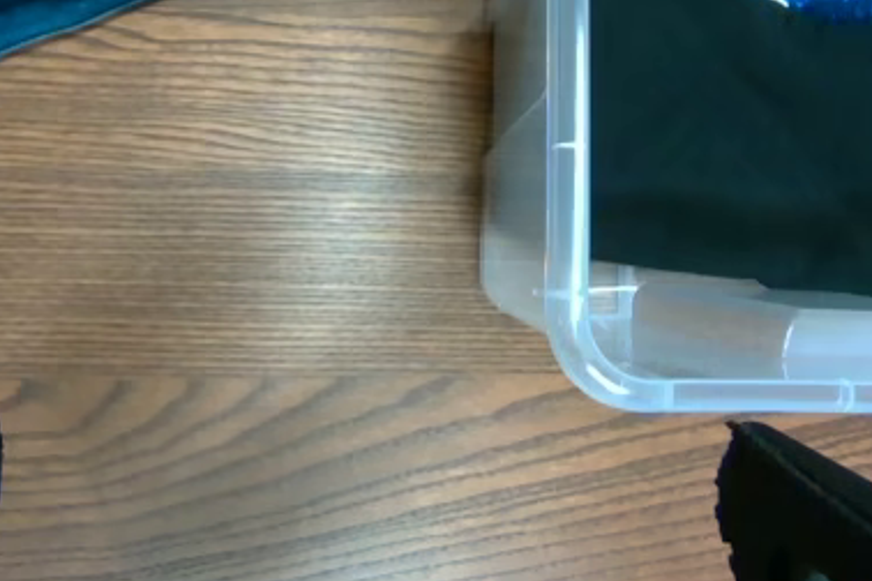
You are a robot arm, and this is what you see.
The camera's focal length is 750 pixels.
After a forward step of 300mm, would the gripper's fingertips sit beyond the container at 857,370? yes
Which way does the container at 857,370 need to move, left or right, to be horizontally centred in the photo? left
